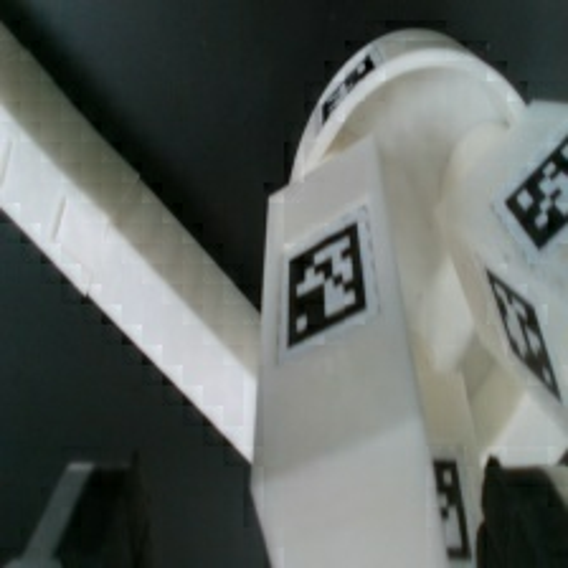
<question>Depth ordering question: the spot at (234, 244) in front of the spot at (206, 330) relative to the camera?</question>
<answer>nope</answer>
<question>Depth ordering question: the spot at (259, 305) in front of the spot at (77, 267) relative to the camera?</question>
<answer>nope</answer>
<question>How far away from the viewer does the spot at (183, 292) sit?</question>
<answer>roughly 15 cm</answer>
